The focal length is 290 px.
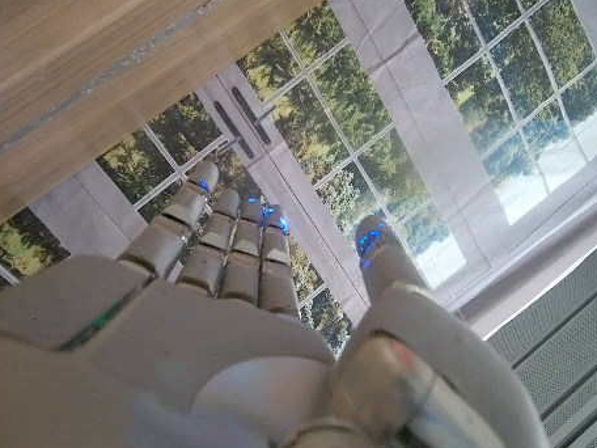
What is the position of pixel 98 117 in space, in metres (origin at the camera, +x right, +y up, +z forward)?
(-0.279, 0.137, 0.399)

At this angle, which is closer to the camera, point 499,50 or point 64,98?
point 64,98

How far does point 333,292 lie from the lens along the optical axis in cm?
71.5

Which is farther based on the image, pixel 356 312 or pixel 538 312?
pixel 538 312

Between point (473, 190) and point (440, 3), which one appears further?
point (473, 190)

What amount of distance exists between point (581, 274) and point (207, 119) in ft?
5.926

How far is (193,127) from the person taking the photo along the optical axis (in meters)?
0.586

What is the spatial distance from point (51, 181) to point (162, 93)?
0.251m

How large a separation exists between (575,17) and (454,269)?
61.9 centimetres

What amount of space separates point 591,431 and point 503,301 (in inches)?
27.88

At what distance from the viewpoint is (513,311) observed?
807 millimetres

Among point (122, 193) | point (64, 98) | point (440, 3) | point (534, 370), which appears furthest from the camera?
point (534, 370)

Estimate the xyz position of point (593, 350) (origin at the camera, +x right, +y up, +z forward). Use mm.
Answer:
(1168, -465, 1215)

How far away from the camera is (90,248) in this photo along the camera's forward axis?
577 mm

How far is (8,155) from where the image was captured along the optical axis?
0.330 m

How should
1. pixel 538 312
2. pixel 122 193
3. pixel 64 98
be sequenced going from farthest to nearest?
pixel 538 312, pixel 122 193, pixel 64 98

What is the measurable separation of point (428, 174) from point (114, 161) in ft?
2.265

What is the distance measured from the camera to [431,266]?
759 millimetres

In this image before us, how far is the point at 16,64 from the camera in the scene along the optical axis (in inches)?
8.85

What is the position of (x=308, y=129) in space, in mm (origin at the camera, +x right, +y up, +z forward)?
(20, 190, 641)

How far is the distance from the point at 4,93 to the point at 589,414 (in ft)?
5.560

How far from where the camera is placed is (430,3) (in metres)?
0.665

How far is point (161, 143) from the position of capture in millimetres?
577
